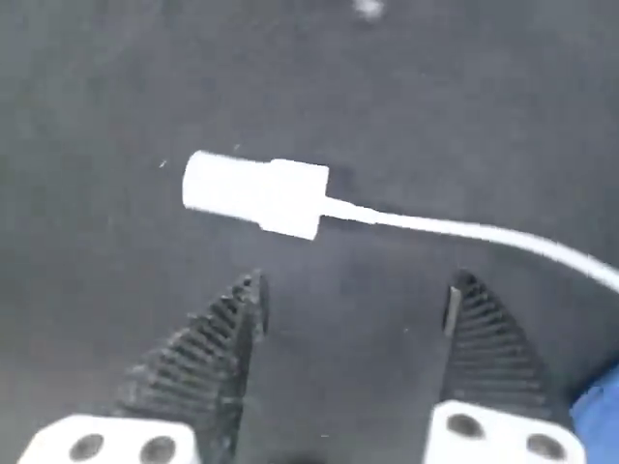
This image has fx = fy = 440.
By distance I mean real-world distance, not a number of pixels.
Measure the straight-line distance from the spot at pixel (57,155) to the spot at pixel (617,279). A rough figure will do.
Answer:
8 inches
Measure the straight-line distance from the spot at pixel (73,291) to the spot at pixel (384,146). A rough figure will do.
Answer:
5 inches
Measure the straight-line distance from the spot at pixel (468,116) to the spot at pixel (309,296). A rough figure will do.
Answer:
3 inches
